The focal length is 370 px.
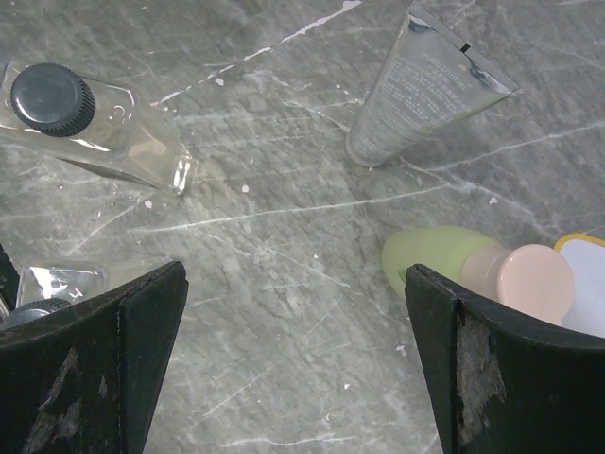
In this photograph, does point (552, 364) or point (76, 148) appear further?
point (76, 148)

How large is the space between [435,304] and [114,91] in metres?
0.199

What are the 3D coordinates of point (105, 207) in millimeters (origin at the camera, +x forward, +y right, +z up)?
(356, -197, 16)

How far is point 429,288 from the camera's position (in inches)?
4.84

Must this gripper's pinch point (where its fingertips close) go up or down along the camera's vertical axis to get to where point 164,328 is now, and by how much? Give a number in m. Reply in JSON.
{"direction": "down", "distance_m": 0.018}

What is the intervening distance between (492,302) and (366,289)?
28.3 centimetres

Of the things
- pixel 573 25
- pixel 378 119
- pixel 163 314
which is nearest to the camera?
pixel 163 314

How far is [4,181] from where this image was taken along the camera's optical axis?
1.137 ft

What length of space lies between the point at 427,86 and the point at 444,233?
4.28 inches

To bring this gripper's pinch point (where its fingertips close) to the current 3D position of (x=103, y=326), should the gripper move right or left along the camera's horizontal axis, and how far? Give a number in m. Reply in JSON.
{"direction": "left", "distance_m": 0.045}

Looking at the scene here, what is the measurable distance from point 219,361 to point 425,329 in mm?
284

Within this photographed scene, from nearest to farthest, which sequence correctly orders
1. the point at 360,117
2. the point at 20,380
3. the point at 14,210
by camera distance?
1. the point at 20,380
2. the point at 360,117
3. the point at 14,210

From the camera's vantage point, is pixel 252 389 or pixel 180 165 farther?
pixel 252 389

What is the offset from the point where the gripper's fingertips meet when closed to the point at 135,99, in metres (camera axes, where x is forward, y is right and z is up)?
(0.059, -0.095, 0.087)

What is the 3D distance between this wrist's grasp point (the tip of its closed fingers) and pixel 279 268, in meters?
0.226

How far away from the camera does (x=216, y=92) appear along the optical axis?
37.5cm

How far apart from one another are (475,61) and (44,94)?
0.737 ft

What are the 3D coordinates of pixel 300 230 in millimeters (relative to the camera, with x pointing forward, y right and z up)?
(377, -10, -6)

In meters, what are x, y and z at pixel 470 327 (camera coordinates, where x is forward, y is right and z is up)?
(0.094, 0.041, -0.026)

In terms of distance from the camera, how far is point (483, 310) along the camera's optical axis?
9.4cm

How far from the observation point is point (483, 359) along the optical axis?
0.087 metres

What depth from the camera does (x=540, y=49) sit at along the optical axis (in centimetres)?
42.2

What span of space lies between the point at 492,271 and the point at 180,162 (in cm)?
25.6

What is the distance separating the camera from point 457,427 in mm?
101

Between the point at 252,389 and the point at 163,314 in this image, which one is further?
the point at 252,389

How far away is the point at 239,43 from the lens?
38.1cm

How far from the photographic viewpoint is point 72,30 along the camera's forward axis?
0.362 metres
